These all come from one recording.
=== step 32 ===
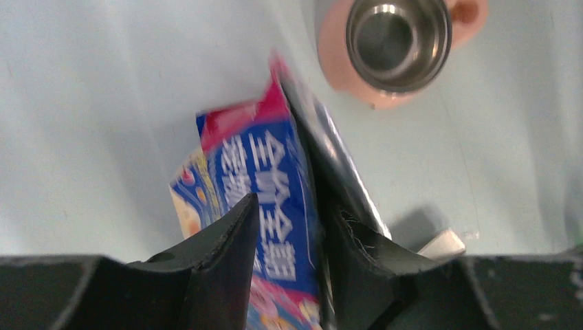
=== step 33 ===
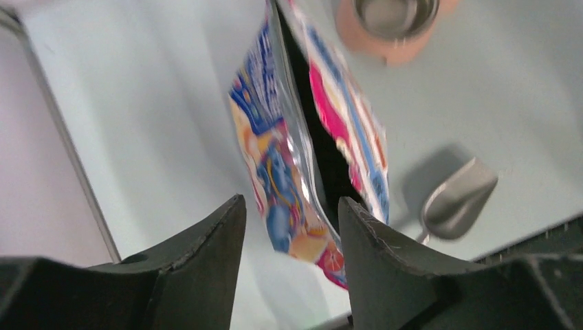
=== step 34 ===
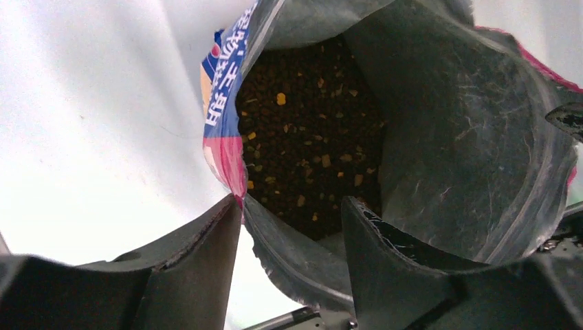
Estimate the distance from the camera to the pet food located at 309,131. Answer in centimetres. 33.2 centimetres.
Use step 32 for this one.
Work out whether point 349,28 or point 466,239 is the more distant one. Point 466,239.
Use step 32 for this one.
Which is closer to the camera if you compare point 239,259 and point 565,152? Point 239,259.
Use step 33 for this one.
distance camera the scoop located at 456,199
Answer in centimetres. 48.1 centimetres.
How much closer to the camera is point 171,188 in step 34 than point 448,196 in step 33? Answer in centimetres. 8.0 centimetres.
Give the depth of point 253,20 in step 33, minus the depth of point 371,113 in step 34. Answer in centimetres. 15.9 centimetres.
